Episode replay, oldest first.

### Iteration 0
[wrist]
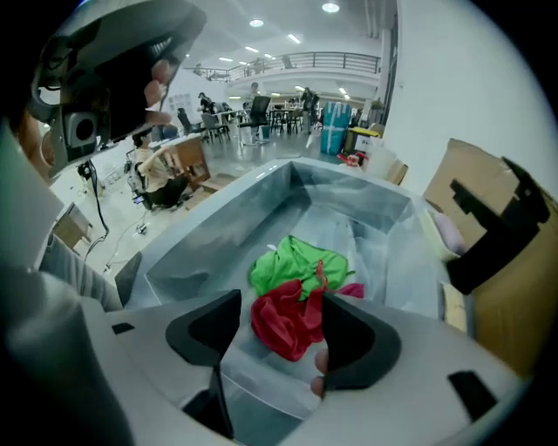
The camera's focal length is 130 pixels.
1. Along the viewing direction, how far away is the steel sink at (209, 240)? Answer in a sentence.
The steel sink at (209, 240) is at a depth of 21.0 centimetres.

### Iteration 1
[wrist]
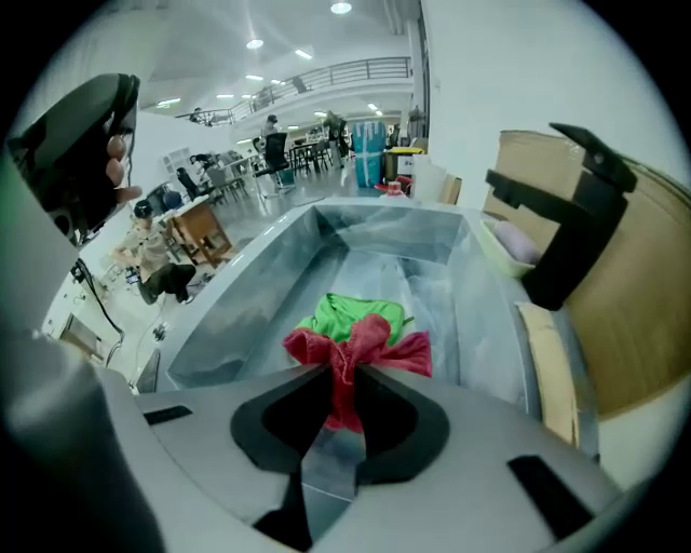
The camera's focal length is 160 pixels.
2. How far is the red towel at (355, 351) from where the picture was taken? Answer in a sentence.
The camera is separated from the red towel at (355, 351) by 10.8 centimetres.
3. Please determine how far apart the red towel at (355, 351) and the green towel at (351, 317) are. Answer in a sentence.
The Euclidean distance from the red towel at (355, 351) to the green towel at (351, 317) measures 17.1 centimetres.
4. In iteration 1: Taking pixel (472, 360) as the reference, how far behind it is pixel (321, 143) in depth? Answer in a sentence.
From the viewpoint, pixel (321, 143) is farther than pixel (472, 360) by approximately 298.5 centimetres.
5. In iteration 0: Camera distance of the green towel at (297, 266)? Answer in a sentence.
Seen from the camera, the green towel at (297, 266) lies at a depth of 24.2 centimetres.
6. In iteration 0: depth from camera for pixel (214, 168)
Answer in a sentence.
From where the picture was taken, pixel (214, 168) is about 189.7 centimetres away.
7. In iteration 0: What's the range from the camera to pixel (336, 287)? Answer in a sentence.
The photo places pixel (336, 287) at a depth of 23.2 centimetres.
